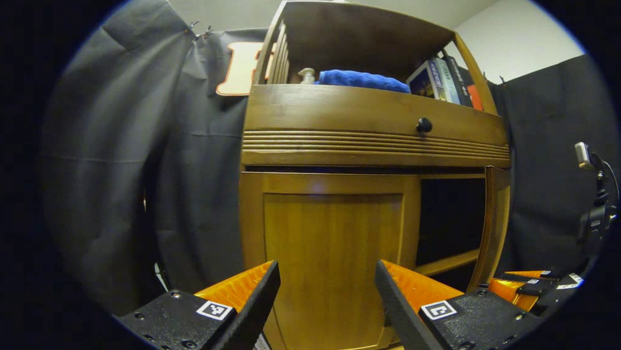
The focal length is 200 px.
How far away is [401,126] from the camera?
28.1 centimetres

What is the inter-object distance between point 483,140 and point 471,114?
65mm

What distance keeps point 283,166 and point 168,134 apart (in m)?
0.517

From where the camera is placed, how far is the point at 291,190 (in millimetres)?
273

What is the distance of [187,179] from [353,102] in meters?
0.581

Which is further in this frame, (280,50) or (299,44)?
(299,44)

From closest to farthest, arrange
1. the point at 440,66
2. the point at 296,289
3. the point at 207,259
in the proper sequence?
the point at 296,289 → the point at 440,66 → the point at 207,259

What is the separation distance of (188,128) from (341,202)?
61.4 cm

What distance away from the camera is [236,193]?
63.7 centimetres

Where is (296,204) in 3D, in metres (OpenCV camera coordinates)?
(-0.020, 0.047, 0.277)

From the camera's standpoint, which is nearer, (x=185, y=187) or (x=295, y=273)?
(x=295, y=273)

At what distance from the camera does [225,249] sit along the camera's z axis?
0.601m

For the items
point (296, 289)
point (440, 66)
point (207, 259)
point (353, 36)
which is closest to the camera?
point (296, 289)

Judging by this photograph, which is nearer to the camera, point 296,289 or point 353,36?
point 296,289

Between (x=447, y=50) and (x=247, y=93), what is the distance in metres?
0.768

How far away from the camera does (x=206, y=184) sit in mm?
603

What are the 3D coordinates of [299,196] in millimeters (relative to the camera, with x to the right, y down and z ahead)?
(-16, 35, 277)

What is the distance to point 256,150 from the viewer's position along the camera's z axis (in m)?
0.267

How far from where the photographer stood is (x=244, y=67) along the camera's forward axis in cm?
66.1

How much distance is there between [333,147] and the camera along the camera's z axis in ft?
0.897

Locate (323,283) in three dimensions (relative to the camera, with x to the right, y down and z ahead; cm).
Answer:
(1.7, 19.9, 27.6)

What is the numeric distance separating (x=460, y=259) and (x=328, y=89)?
471 millimetres

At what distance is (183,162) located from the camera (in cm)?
56.7
